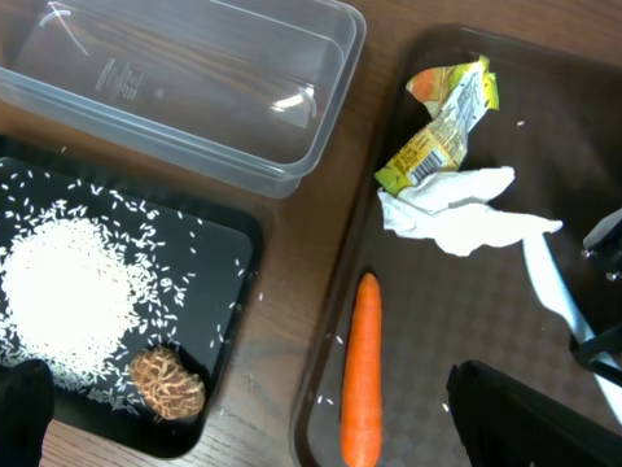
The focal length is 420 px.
If you slide a sheet of paper down over the printed photo from its top edge, which of the white tissue seen at 439,212 or the orange carrot seen at 362,420 gets hidden first?
The white tissue.
From the camera's perspective, if the gripper moves sideways to knock the white tissue seen at 439,212 aside, is the gripper side closest to the white tissue seen at 439,212 its right or left?
Right.
